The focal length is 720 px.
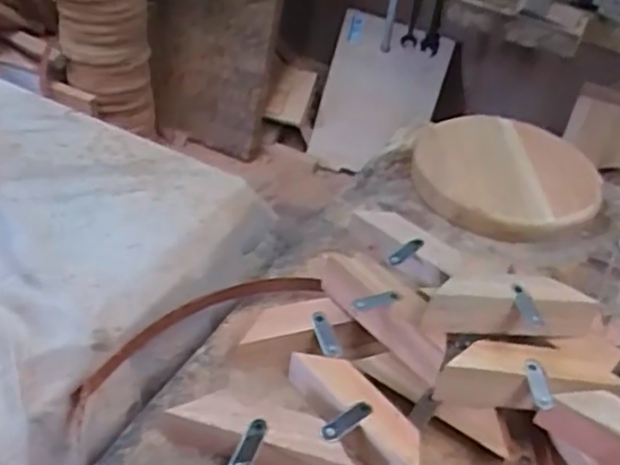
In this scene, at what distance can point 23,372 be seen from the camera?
626 mm

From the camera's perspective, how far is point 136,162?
2.847 ft

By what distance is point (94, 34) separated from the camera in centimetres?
192.1

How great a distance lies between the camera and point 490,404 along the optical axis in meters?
0.60

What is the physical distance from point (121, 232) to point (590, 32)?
1.30 metres

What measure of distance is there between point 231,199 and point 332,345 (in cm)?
24.3

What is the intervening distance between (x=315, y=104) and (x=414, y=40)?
0.41m

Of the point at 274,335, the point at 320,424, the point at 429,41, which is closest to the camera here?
the point at 320,424

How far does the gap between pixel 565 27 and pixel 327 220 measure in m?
1.06

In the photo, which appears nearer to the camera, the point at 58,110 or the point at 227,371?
the point at 227,371

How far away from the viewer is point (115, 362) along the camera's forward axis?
674 millimetres

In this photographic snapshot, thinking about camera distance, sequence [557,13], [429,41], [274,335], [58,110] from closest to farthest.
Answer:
1. [274,335]
2. [58,110]
3. [557,13]
4. [429,41]

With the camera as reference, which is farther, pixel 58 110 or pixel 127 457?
pixel 58 110

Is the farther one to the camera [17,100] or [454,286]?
[17,100]

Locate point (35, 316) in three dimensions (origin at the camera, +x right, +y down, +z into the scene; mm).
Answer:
(-254, 78, 668)

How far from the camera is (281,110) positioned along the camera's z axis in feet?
6.99

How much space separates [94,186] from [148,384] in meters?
0.23

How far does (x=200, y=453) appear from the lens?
1.974 ft

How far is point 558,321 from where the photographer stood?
62.6cm

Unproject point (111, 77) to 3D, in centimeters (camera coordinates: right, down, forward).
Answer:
(-55.5, -43.2, 203.2)

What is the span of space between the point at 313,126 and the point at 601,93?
0.83 meters

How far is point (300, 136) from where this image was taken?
2.24 meters

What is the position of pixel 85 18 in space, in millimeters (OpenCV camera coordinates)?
(-576, -548, 1871)
